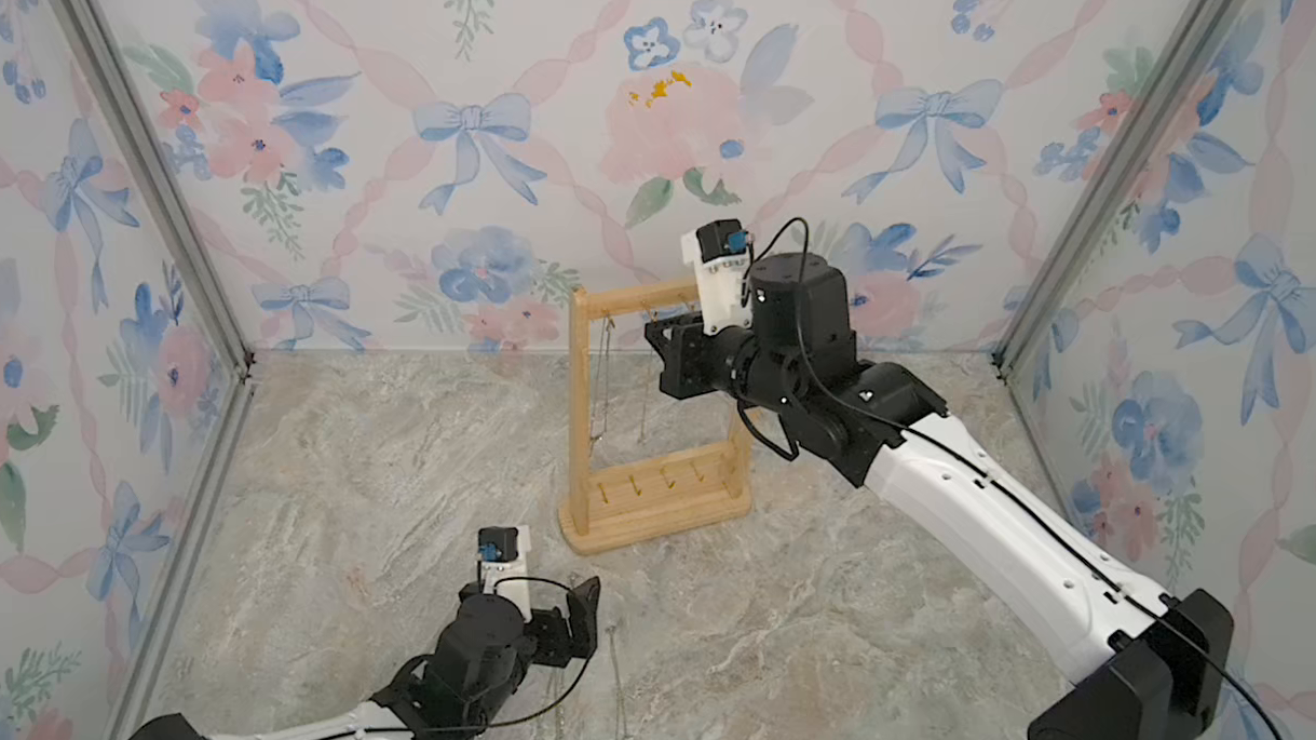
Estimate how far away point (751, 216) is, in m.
1.085
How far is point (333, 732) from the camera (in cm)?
56.9
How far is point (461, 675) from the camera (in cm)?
64.5
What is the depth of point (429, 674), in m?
0.676
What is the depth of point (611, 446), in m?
1.129
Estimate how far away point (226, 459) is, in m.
1.138
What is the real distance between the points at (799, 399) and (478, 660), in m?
0.324
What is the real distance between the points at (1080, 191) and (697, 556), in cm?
69.0
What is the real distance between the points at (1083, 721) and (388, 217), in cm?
94.0
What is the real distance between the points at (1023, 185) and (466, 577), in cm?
87.6
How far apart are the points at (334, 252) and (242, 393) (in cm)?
27.6
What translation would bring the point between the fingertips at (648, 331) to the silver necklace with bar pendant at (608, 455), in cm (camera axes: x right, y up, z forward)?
-2.6, -12.7, 33.2
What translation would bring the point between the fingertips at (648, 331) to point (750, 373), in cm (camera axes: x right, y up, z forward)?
7.1, -5.2, -13.4
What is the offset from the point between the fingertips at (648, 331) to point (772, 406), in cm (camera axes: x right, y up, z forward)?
8.6, -7.9, -14.0
